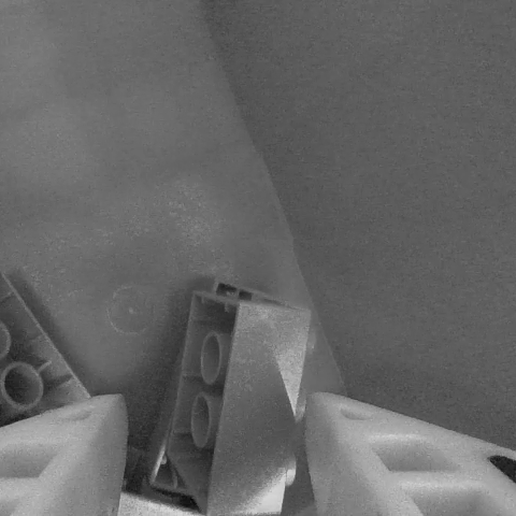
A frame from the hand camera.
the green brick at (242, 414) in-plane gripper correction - 0.6 cm to the right and 0.1 cm up
